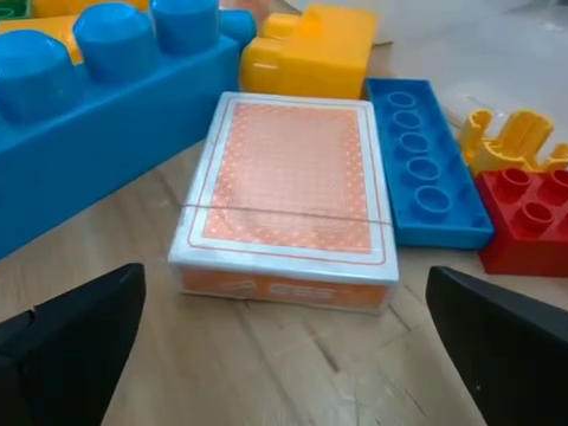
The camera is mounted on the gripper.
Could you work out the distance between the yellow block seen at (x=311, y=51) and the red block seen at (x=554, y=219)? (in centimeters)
11.4 cm.

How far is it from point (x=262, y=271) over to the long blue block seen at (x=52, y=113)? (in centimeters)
8.6 cm.

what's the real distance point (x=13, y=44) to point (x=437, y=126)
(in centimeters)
16.0 cm.

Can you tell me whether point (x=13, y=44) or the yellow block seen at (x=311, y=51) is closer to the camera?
Point (x=13, y=44).

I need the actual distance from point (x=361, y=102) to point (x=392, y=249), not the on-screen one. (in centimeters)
7.6 cm.

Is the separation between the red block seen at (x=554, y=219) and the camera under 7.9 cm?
No.

